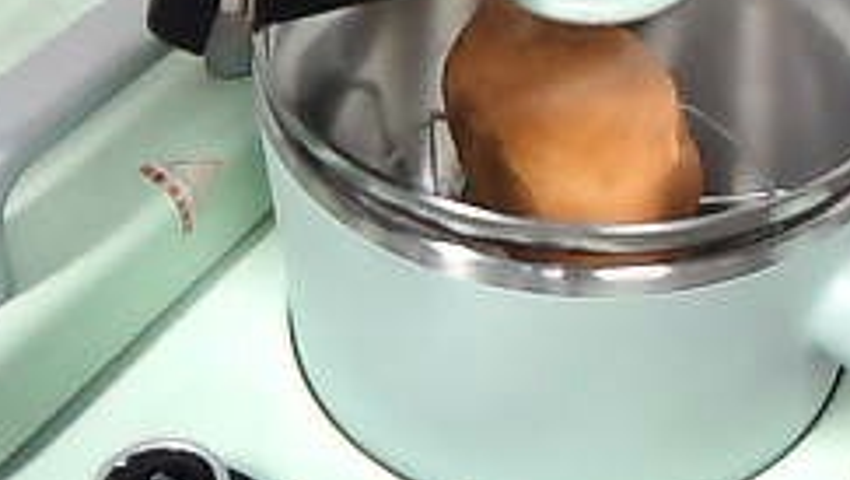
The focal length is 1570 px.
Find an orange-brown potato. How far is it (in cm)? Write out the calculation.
Location: (564, 113)
Opposite edges: (445, 108), (680, 108)
Size in the image = 680 − 445 = 235 px
Real size ≈ 5.6 cm
Depth = focal length × real size ÷ size in the image = 1570 × 5.6 ÷ 235 = 37.4 cm
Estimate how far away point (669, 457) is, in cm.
37.2
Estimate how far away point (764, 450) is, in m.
0.387
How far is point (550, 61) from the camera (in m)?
0.356
